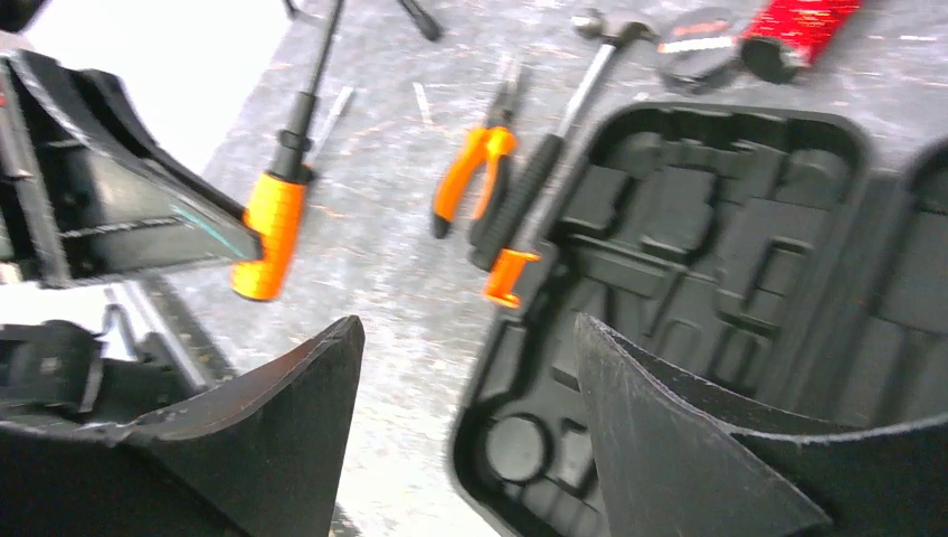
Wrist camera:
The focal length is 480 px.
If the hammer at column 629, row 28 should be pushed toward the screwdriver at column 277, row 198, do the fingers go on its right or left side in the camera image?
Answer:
Right
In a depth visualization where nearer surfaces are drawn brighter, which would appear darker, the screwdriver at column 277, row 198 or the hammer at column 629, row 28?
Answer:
The hammer
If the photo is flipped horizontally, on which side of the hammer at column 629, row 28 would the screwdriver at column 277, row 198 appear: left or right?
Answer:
Right
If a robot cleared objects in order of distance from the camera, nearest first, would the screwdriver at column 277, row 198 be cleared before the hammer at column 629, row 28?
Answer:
Yes
